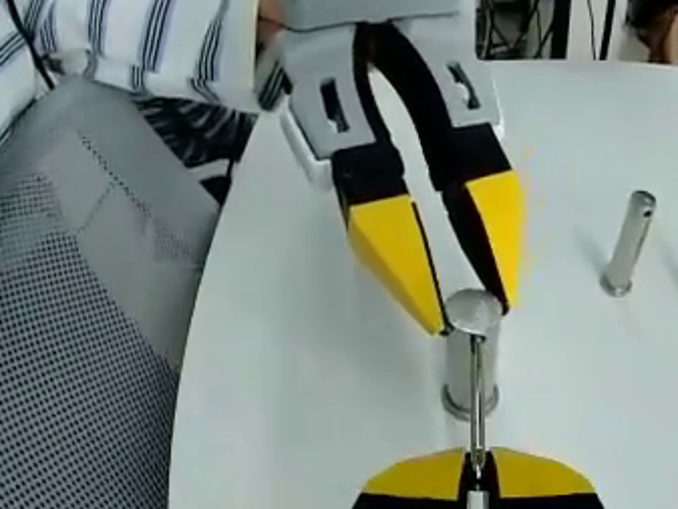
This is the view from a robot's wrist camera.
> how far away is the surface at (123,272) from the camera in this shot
approximately 0.250 m
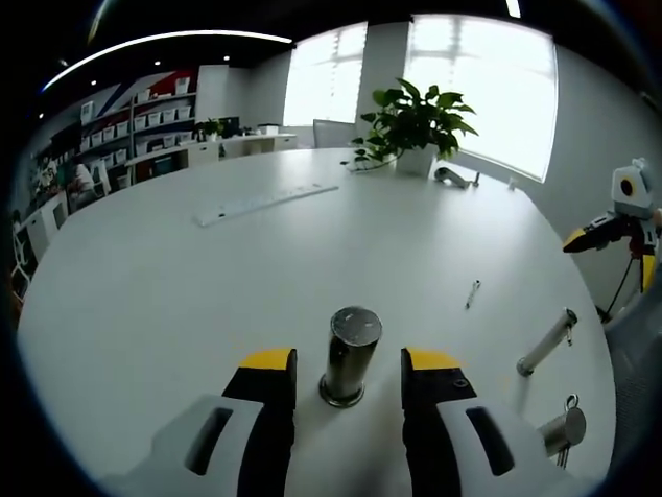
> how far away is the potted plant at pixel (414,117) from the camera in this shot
approximately 0.614 m
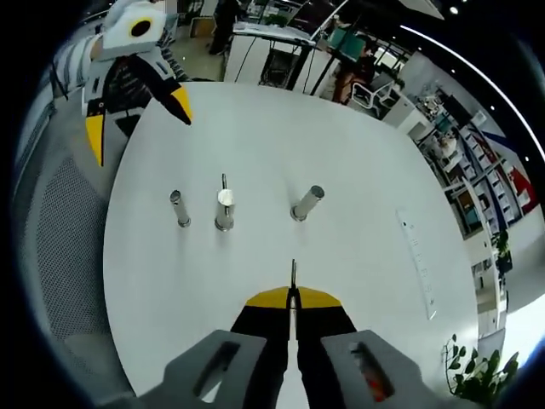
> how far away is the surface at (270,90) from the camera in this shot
approximately 0.443 m
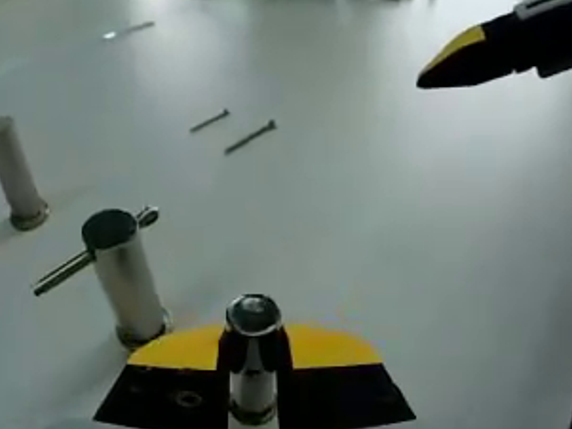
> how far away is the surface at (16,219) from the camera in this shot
approximately 0.198 m
